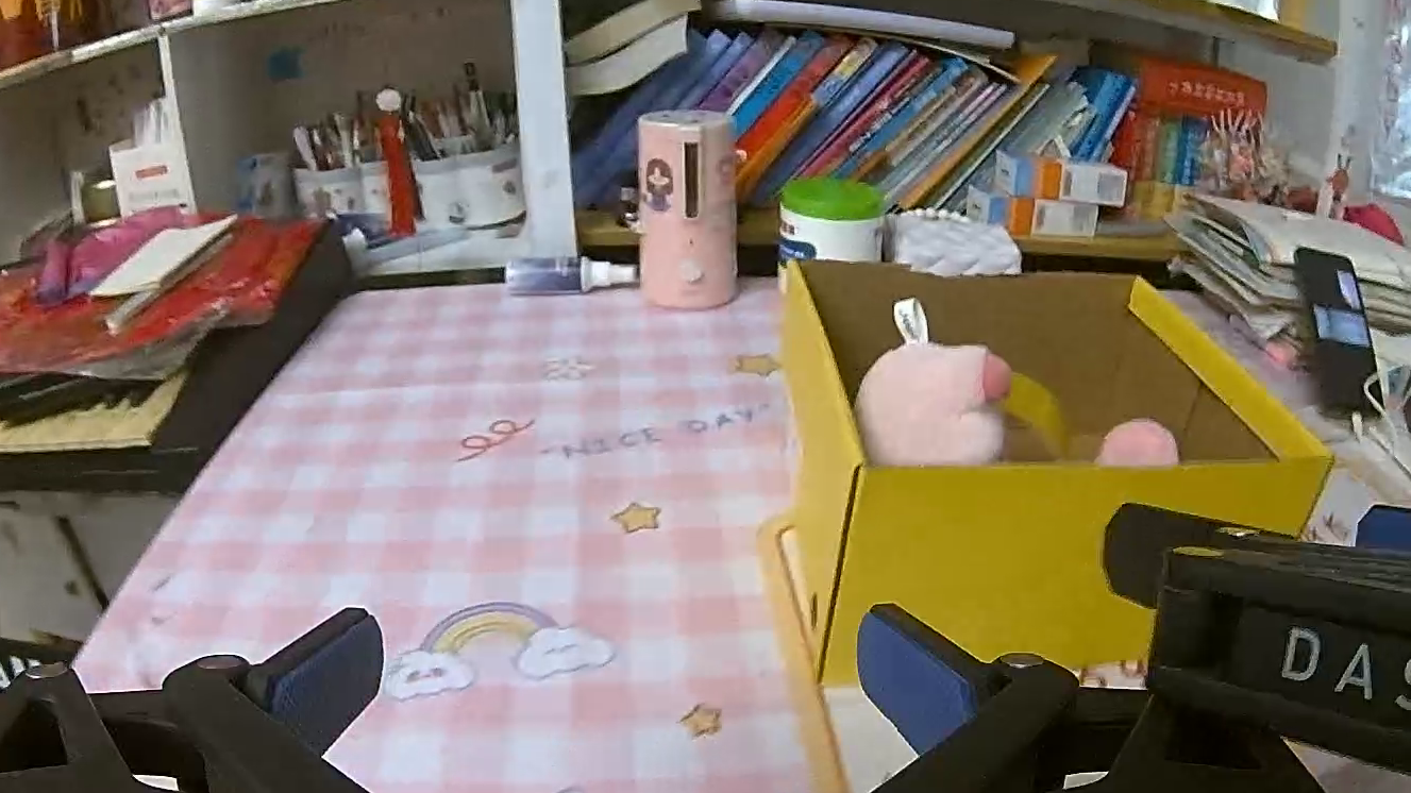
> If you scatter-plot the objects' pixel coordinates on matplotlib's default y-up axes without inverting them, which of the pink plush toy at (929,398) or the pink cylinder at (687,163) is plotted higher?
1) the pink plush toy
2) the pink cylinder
1
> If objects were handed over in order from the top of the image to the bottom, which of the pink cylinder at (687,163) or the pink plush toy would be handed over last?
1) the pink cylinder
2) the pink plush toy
2
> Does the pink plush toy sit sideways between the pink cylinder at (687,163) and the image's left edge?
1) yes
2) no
2
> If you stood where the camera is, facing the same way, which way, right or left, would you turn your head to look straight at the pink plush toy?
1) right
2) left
1
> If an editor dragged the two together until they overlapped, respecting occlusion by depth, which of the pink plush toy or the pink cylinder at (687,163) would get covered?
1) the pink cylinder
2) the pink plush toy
1
